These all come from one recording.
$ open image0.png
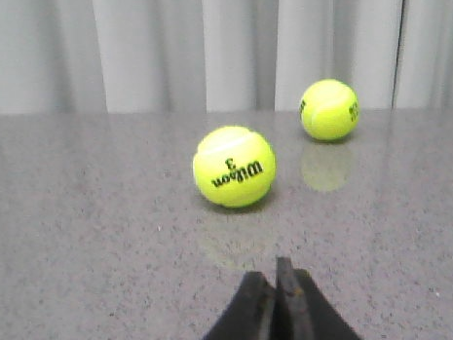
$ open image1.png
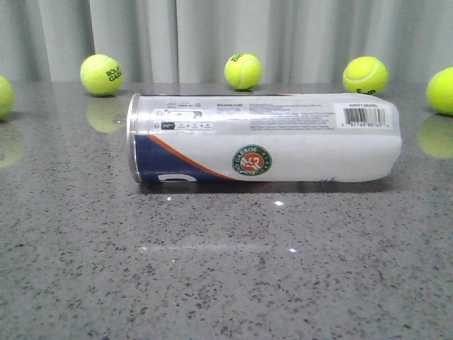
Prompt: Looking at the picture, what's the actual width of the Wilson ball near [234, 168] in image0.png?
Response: Close to 69 mm.

